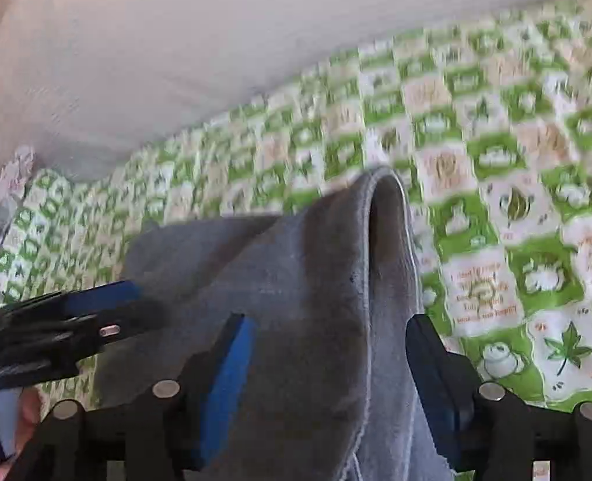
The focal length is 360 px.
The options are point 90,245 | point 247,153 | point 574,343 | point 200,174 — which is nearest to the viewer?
point 574,343

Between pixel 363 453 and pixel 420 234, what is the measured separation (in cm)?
13.7

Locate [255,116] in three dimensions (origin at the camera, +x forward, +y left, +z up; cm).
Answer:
(40.9, 5.0, 14.7)

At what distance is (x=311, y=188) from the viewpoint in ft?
0.958

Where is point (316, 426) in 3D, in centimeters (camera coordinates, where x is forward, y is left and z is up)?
(13.9, -0.7, -7.9)

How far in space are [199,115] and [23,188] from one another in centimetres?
37.9

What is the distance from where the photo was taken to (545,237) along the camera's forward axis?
0.168m

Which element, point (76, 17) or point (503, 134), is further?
point (76, 17)

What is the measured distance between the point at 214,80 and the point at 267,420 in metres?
0.479

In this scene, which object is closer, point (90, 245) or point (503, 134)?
point (503, 134)

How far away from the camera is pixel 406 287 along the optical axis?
0.557ft

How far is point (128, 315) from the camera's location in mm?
197

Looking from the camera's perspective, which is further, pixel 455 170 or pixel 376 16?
pixel 376 16

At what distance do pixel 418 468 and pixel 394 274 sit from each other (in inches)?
3.82

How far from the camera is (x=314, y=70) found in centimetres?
40.4

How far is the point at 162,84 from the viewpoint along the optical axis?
50.5 centimetres

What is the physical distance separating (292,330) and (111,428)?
0.112 m

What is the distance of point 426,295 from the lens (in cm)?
19.6

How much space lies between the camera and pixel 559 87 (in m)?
0.199

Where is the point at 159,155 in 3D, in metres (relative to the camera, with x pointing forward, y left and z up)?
(0.497, 0.205, 0.124)

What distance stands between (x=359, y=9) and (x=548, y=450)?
478 mm

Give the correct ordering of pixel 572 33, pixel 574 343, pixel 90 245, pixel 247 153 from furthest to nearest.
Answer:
pixel 90 245 > pixel 247 153 > pixel 572 33 > pixel 574 343

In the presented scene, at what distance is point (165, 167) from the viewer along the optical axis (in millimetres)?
472
